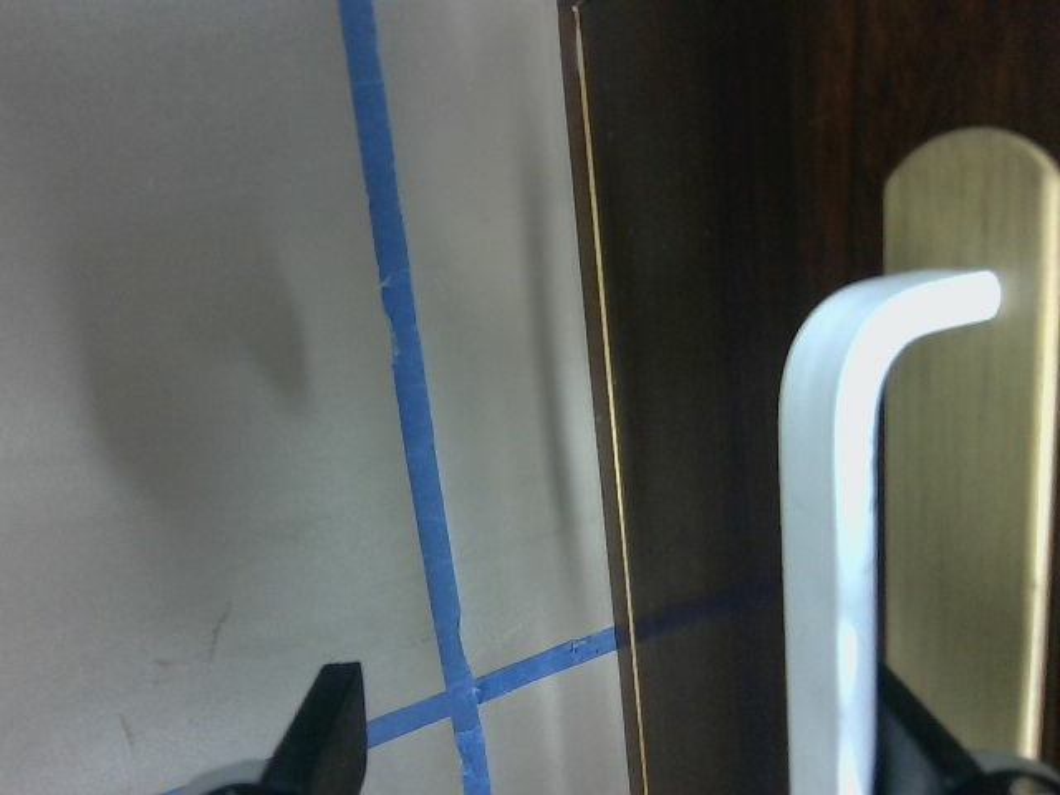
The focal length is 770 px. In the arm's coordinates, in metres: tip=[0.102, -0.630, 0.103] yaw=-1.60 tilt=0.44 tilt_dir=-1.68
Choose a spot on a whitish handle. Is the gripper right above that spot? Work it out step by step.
Whitish handle: pixel (845, 348)
Going straight down, the gripper lands at: (435, 531)
Error right in the picture ≈ 0.019 m
Error up in the picture ≈ 0.070 m
Picture right, in the arm's axes = (cos(yaw), sin(yaw)) = (cos(-1.60), sin(-1.60)) = (-0.029, -1.000)
Picture up, in the arm's axes = (-sin(yaw), cos(yaw)) = (1.000, -0.029)
Move = error right × picture right + error up × picture up = 0.019 × (-0.029, -1.000) + 0.070 × (1.000, -0.029) = (0.069, -0.021) m
Goal = tip + move = (0.102, -0.630) + (0.069, -0.021) = (0.171, -0.651) m
Distance to move = √(0.069² + (-0.021)²) = 0.072 m
Lined up (within 0.02 m)? 0.072 ≥ 0.02, so no
